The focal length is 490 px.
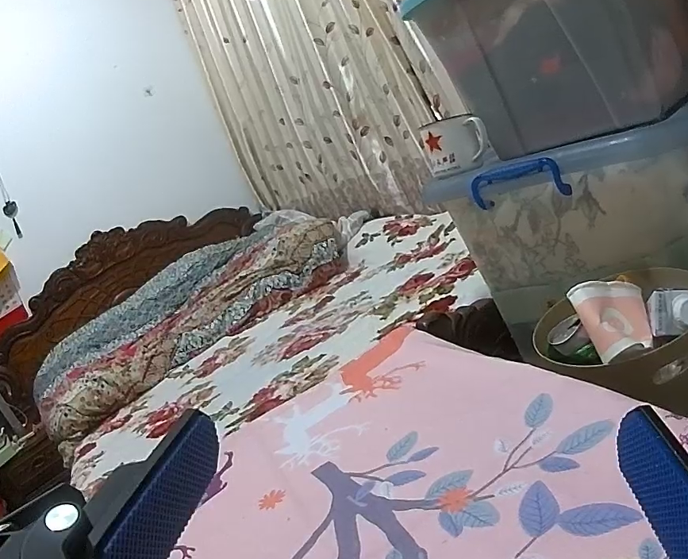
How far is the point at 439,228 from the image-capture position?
1.550 m

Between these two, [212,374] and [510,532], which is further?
[212,374]

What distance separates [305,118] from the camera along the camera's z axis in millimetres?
2087

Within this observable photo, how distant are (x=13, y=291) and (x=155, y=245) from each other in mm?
851

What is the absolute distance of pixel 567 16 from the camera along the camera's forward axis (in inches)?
20.50

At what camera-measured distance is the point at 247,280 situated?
6.241 feet

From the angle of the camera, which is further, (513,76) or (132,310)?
(132,310)

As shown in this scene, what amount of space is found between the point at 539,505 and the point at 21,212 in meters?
2.699

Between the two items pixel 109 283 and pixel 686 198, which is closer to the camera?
pixel 686 198

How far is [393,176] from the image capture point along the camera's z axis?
1910 millimetres

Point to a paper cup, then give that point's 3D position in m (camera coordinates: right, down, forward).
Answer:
(613, 319), at (0.260, 0.039, 0.424)

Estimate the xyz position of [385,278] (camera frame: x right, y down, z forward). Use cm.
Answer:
(12.1, -0.4, 143.8)

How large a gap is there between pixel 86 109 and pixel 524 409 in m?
2.774

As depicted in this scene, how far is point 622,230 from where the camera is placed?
54.5cm

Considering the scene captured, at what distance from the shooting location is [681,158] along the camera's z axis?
45.6 cm

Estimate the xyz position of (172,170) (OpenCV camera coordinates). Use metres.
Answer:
(-0.991, -0.613, 2.633)

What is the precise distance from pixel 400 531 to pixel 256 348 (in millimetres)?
1091

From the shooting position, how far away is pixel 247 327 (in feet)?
5.539
